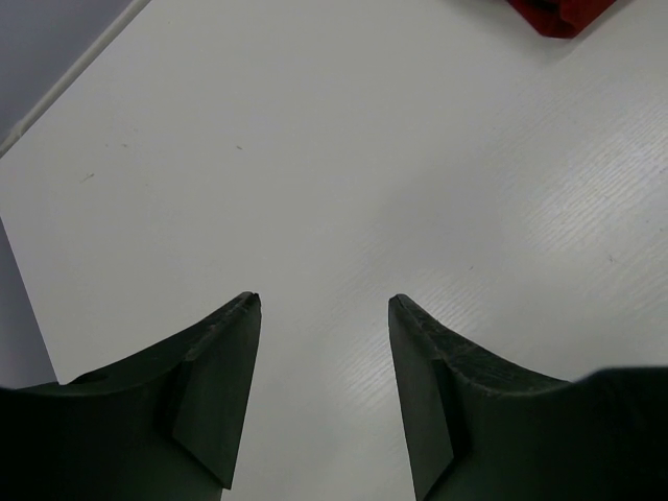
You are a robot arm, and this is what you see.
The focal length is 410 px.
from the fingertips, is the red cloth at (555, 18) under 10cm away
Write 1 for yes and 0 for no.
0
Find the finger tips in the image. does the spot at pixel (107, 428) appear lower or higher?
lower
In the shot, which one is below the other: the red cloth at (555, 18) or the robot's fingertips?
the robot's fingertips
